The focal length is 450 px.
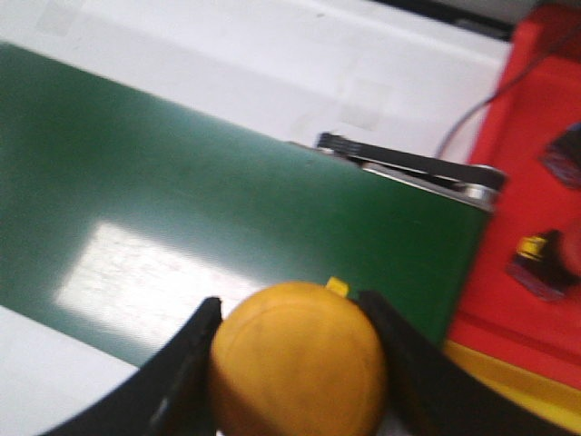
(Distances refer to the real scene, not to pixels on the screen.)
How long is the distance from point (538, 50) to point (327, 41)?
0.509 feet

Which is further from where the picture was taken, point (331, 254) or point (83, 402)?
point (83, 402)

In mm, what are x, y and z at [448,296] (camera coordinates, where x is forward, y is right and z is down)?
(241, 86, 48)

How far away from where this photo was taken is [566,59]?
34.3 centimetres

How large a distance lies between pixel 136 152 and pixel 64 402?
178 mm

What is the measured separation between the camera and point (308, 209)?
0.258 m

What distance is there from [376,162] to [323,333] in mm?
203

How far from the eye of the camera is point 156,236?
260 millimetres

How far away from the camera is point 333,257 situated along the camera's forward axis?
0.250 metres

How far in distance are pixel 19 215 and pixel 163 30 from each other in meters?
0.197

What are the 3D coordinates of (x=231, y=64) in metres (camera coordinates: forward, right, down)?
(0.366, -0.045, -0.117)

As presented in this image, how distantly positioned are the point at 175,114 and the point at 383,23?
0.196m

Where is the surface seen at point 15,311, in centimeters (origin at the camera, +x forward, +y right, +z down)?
(25.3, -15.2, 5.8)

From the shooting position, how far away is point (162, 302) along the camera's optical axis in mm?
250

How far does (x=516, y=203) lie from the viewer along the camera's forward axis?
318 mm

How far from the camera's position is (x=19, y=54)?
297mm

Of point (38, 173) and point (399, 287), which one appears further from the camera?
point (38, 173)

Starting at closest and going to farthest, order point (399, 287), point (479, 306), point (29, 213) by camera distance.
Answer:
point (399, 287)
point (29, 213)
point (479, 306)

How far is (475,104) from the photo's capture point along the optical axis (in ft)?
1.126

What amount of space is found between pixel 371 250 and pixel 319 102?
0.150 meters

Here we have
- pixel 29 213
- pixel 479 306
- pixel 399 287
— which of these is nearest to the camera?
pixel 399 287

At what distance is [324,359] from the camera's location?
0.282 feet

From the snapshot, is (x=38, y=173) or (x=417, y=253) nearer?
(x=417, y=253)
